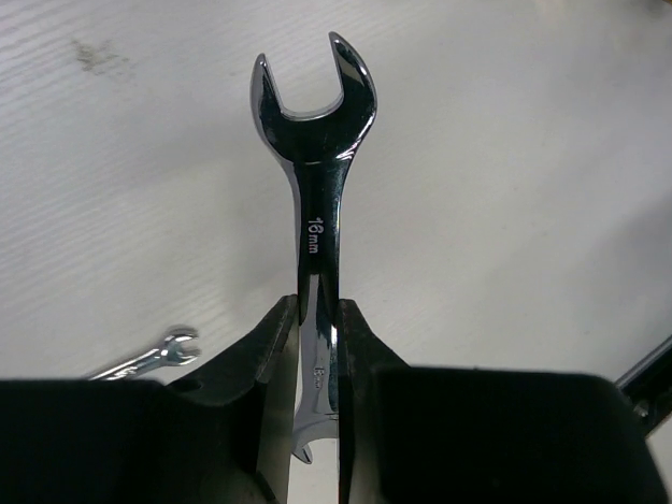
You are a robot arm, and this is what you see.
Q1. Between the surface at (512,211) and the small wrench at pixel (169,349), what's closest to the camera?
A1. the small wrench at pixel (169,349)

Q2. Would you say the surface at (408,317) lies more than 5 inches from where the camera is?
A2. yes

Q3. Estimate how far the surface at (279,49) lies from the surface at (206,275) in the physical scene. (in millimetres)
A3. about 117 millimetres

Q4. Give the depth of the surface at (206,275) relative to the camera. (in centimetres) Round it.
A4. about 22 centimetres

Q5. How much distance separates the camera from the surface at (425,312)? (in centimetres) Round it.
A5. about 29 centimetres

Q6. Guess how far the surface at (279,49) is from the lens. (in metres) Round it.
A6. about 0.20 metres

